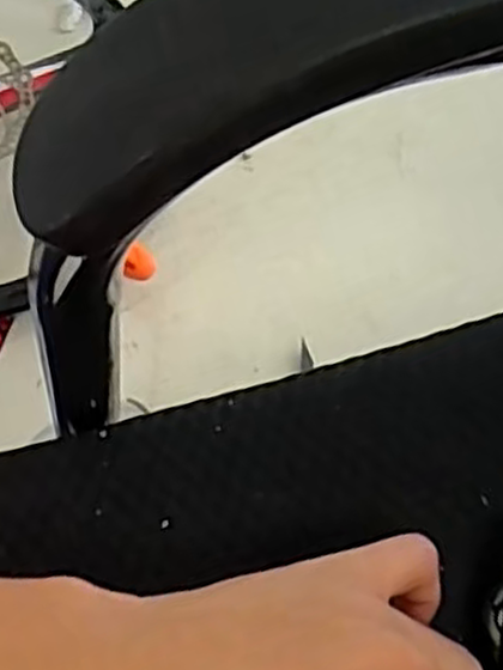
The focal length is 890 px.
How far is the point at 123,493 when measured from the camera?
34.1cm

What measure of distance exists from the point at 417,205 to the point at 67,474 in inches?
26.11

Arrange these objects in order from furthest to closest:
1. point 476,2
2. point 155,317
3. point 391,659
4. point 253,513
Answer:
point 155,317 > point 253,513 > point 391,659 > point 476,2

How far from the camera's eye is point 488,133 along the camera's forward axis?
3.079 feet

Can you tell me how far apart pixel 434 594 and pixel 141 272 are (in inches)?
22.36

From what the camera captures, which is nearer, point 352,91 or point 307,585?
point 352,91

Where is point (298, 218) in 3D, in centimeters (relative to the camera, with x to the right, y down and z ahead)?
(5.0, -12.4, 93.0)

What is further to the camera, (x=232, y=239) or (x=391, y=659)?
(x=232, y=239)

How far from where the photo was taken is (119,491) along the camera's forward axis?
1.121 ft

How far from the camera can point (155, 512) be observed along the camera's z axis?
0.34 metres

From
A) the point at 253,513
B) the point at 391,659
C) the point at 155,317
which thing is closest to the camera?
the point at 391,659

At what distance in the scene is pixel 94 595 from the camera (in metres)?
0.25

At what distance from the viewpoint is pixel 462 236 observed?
91.7 centimetres

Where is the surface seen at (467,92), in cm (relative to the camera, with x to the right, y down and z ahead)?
(23.9, -26.7, 94.5)

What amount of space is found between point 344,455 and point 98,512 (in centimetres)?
9.3

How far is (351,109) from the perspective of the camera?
94.6 cm

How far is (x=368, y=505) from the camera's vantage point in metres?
0.33

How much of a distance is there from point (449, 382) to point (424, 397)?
0.043ft

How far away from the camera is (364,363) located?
0.38m

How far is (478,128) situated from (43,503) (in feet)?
2.43

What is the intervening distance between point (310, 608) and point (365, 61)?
0.510 ft

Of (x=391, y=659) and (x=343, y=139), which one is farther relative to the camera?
(x=343, y=139)

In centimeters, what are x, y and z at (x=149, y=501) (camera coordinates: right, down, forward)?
(-3.7, 6.1, 33.9)
